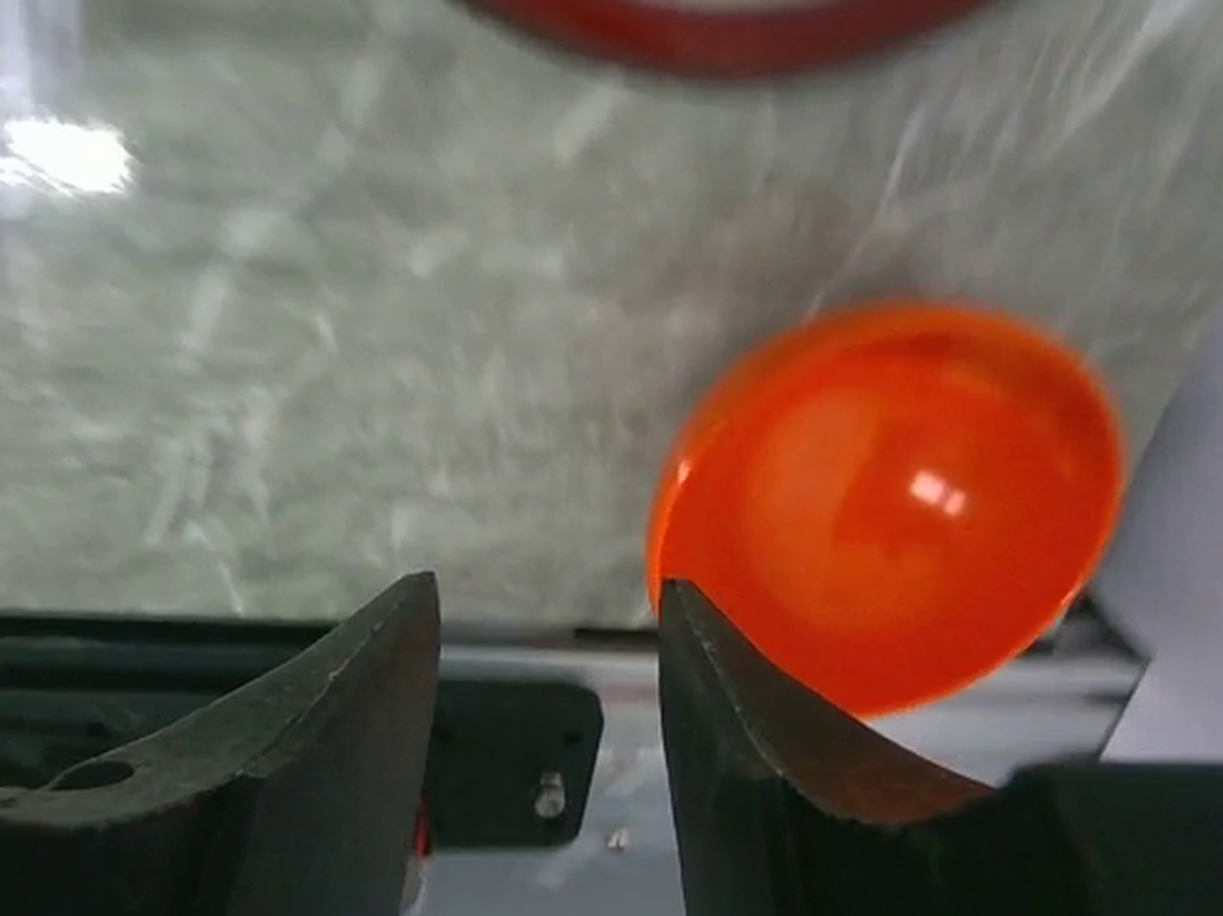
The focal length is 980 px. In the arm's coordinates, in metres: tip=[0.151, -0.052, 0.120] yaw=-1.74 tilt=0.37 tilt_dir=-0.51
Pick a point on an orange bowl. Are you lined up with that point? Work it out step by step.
Orange bowl: at (894, 503)
Where the gripper would land: (503, 326)
Offset right in the image ~ 0.100 m
Offset up in the image ~ -0.045 m
Image right, in the arm's axes = (cos(yaw), sin(yaw)) = (cos(-1.74), sin(-1.74)) = (-0.168, -0.986)
Image up, in the arm's axes = (-sin(yaw), cos(yaw)) = (0.986, -0.168)
Move = offset right * image right + offset up * image up = 0.100 * (-0.168, -0.986) + (-0.045) * (0.986, -0.168) = (-0.061, -0.091) m
Target = tip + move = (0.151, -0.052) + (-0.061, -0.091) = (0.090, -0.143) m
Length of the move = sqrt((-0.061)**2 + (-0.091)**2) = 0.110 m
Lined up (within 0.02 m)? 0.110 >= 0.02, so no
